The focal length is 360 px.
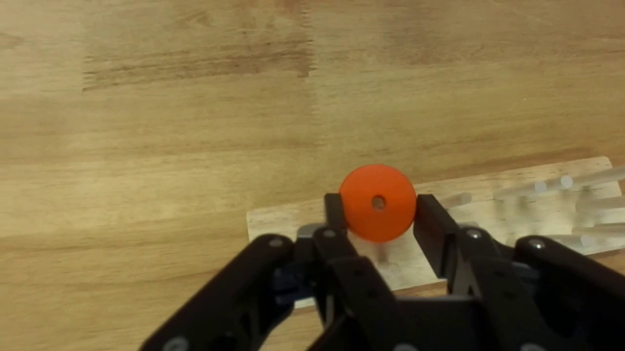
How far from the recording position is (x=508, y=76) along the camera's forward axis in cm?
22.9

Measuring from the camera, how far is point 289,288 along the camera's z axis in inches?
4.62

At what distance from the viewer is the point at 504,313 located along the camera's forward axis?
80 mm

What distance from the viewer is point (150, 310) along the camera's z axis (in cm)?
18.5

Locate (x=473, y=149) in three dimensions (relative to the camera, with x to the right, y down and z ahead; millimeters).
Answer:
(97, -17, 218)

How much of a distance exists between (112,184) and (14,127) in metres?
0.062

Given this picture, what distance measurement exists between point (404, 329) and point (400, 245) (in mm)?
130

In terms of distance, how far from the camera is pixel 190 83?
0.691 ft

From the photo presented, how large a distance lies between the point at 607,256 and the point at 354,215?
0.161 meters

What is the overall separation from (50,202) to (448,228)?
200 mm

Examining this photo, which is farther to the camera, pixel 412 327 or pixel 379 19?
pixel 379 19

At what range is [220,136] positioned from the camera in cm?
20.6

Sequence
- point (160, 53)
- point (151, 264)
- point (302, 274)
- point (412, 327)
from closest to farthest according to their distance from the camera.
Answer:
1. point (412, 327)
2. point (302, 274)
3. point (151, 264)
4. point (160, 53)

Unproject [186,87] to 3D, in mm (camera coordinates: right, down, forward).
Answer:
(-75, -53, 210)

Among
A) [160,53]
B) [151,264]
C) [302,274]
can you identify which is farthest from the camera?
[160,53]

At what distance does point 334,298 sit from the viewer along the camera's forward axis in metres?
0.099

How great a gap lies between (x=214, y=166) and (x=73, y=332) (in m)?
0.109

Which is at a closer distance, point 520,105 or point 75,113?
point 75,113

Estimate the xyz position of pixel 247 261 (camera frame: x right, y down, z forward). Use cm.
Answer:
(-2.0, 2.5, 10.8)

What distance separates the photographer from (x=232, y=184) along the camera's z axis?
0.201 metres

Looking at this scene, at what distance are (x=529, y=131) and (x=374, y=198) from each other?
128 mm

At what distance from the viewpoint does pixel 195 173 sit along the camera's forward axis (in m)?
0.201

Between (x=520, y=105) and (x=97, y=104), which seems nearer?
(x=97, y=104)
